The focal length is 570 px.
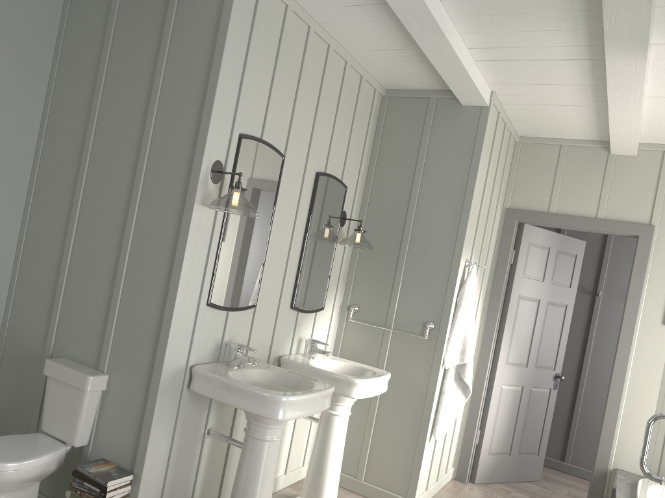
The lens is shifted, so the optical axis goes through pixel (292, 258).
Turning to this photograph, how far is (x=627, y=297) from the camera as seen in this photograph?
4084mm

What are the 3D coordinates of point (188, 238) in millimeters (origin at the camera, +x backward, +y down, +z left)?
(-2539, -84, 461)

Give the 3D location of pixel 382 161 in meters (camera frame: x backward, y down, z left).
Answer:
(-4.03, -0.68, -0.63)

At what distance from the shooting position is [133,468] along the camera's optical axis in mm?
2580

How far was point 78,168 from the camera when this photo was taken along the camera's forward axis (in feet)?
9.70

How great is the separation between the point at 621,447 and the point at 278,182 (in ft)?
10.2

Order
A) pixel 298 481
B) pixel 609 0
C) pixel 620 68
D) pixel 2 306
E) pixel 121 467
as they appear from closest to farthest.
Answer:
pixel 609 0
pixel 121 467
pixel 620 68
pixel 2 306
pixel 298 481

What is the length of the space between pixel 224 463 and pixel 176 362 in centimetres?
81

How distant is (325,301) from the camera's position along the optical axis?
149 inches

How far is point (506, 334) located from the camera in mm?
4550

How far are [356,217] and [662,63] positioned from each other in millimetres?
1946

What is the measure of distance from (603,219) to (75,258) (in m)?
3.65

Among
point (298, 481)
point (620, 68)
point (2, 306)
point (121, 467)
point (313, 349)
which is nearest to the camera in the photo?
point (121, 467)

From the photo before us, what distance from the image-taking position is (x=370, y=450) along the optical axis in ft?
12.7

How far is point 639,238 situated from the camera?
4.08 meters

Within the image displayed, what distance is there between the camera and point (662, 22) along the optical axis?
2467 mm

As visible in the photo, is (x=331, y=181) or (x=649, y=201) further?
(x=649, y=201)

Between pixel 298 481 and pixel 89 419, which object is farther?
pixel 298 481

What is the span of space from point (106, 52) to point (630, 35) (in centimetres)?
243

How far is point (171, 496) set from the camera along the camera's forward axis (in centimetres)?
275

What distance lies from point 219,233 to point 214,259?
0.12m

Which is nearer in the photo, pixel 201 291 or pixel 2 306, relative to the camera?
pixel 201 291

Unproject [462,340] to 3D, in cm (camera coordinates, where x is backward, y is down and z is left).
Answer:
(-375, 54, -111)
